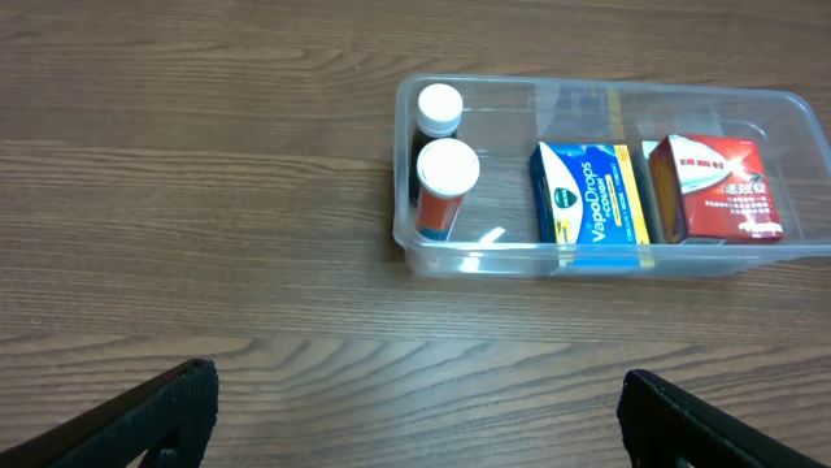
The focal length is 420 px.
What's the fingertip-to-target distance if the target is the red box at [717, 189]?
323 mm
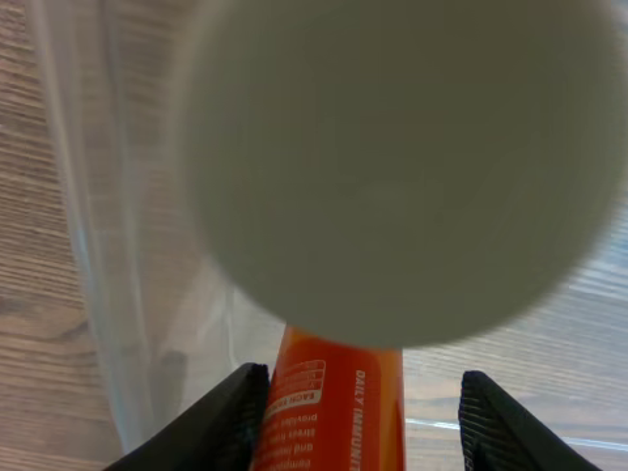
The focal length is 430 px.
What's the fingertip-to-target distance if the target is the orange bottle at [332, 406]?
21 mm
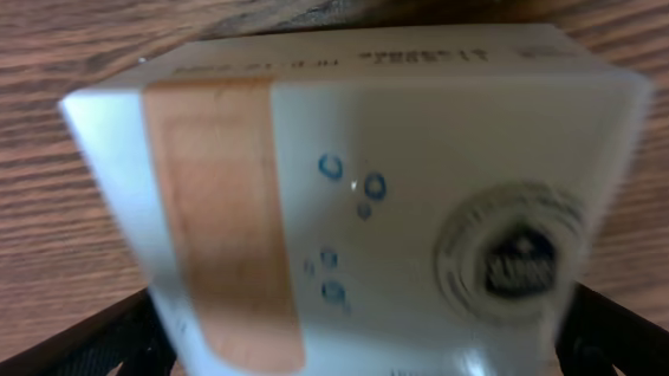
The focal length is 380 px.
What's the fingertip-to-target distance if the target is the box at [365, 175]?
54 mm
